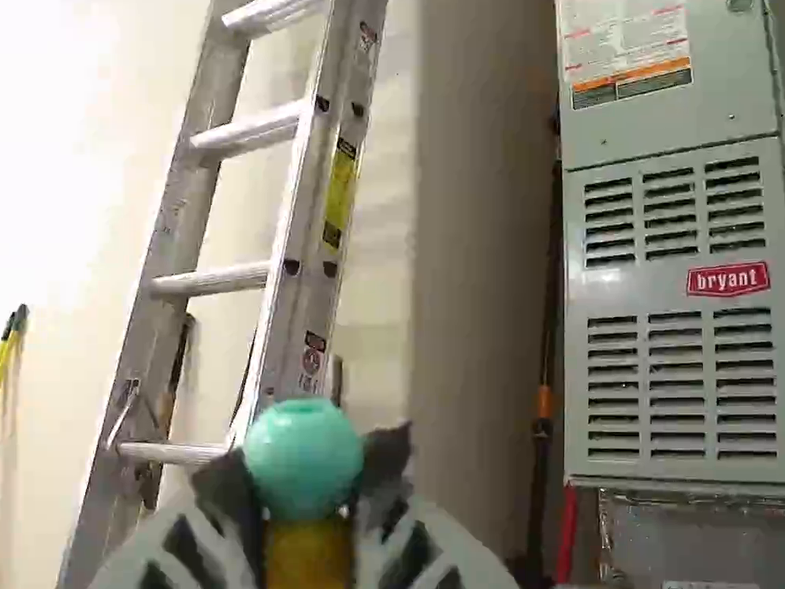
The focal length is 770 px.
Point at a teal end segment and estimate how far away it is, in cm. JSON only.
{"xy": [303, 464], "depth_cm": 9.6}
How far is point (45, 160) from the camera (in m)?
2.327
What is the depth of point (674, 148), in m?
1.162
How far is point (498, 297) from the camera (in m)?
1.647
